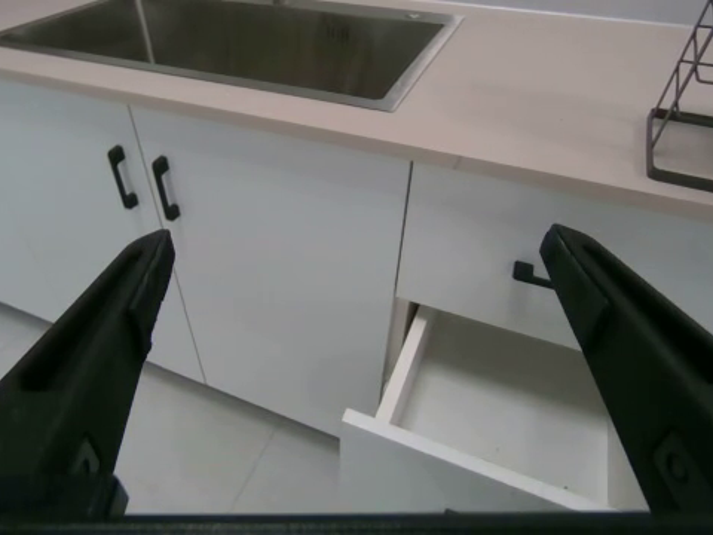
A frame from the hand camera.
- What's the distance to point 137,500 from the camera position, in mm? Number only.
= 904
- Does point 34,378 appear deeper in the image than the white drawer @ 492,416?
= No.
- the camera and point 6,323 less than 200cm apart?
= Yes.
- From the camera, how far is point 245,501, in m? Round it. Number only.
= 0.91
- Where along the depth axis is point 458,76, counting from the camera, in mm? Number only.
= 642
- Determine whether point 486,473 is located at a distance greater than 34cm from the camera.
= Yes.
